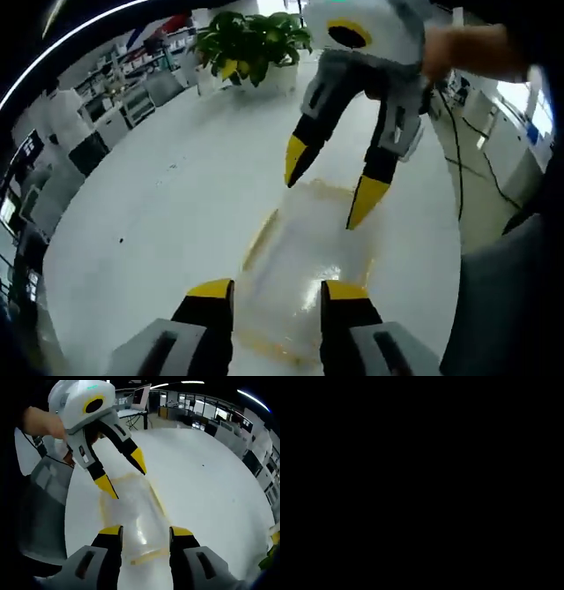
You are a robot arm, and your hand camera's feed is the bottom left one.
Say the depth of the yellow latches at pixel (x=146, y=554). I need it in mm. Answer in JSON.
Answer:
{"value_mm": 170}
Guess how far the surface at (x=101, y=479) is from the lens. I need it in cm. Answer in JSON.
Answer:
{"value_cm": 12.7}
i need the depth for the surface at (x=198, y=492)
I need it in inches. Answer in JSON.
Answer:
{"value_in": 10.6}
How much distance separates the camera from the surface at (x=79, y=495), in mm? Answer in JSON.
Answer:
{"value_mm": 271}
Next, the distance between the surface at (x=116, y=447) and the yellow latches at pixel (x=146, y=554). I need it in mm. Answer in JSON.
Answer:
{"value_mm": 234}
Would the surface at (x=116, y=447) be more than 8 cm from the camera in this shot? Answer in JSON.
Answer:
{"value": true}
